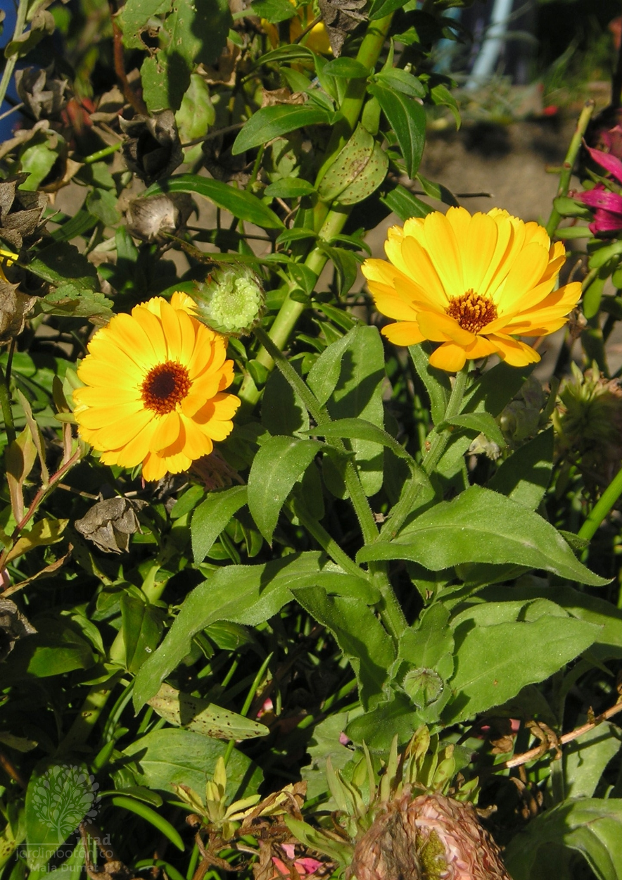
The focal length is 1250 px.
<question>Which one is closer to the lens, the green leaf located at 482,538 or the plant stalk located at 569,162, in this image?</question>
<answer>It looks like the green leaf is nearer.</answer>
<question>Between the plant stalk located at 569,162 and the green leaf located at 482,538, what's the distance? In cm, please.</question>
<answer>They're about 15.8 cm apart.</answer>
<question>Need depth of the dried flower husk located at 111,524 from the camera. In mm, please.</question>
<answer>Approximately 325 mm.</answer>
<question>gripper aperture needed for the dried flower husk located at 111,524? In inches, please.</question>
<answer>About 0.6 in, judging by the image.</answer>
